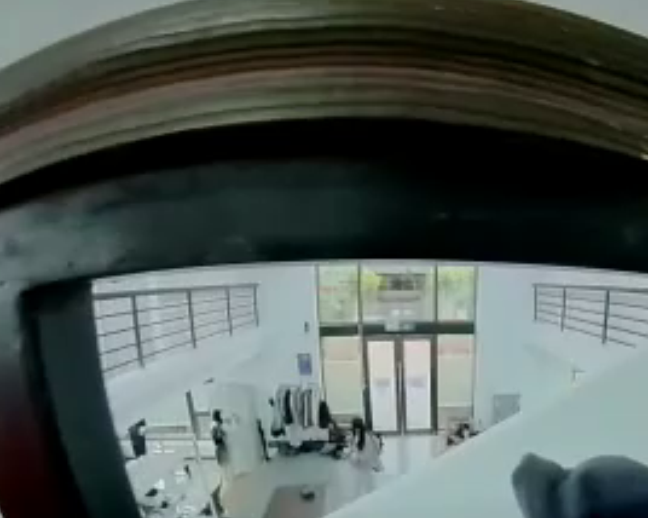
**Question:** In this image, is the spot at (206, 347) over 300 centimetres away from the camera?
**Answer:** yes

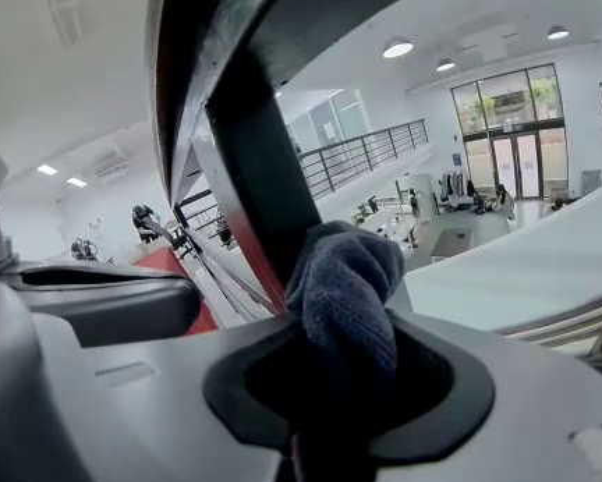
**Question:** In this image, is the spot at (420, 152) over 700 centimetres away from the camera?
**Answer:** no

